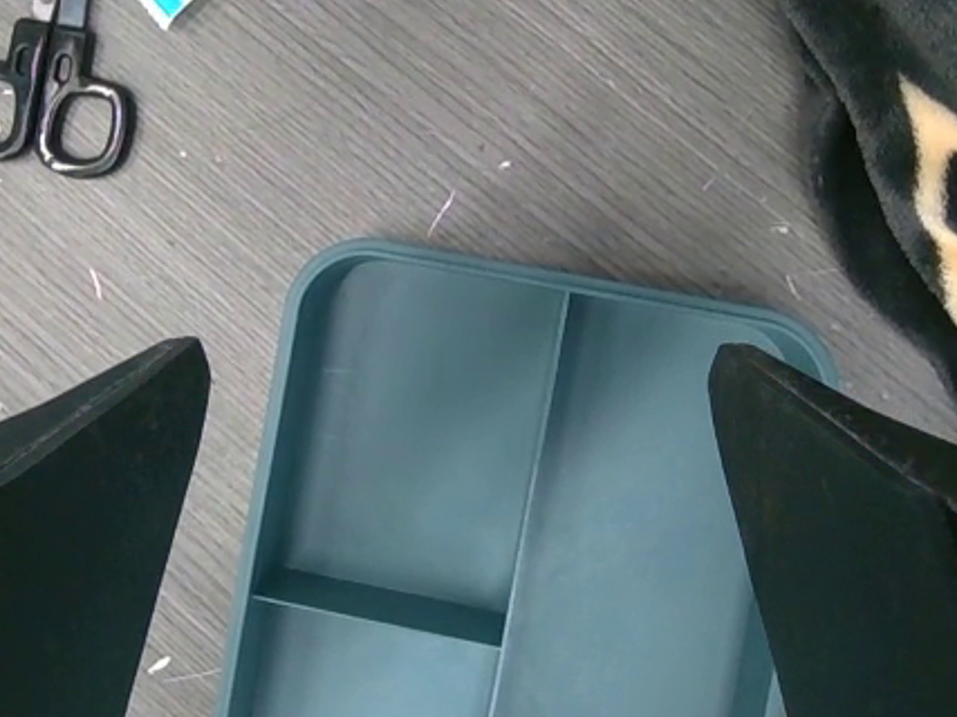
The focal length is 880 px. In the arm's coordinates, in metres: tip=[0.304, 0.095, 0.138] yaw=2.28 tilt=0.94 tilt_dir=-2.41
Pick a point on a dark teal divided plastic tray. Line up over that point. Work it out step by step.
Dark teal divided plastic tray: at (496, 583)
Going straight down, the gripper lands at: (477, 339)
Error right in the image: about 0.006 m
Error up in the image: about -0.076 m
Image right, in the arm's axes = (cos(yaw), sin(yaw)) = (cos(2.28), sin(2.28)) = (-0.651, 0.759)
Image up, in the arm's axes = (-sin(yaw), cos(yaw)) = (-0.759, -0.651)
Move = error right * image right + error up * image up = 0.006 * (-0.651, 0.759) + (-0.076) * (-0.759, -0.651) = (0.054, 0.054) m
Goal = tip + move = (0.304, 0.095) + (0.054, 0.054) = (0.358, 0.149) m
Length of the move = sqrt(0.054^2 + 0.054^2) = 0.076 m
Lined up before the move (within 0.02 m)? 0.076 >= 0.02, so no
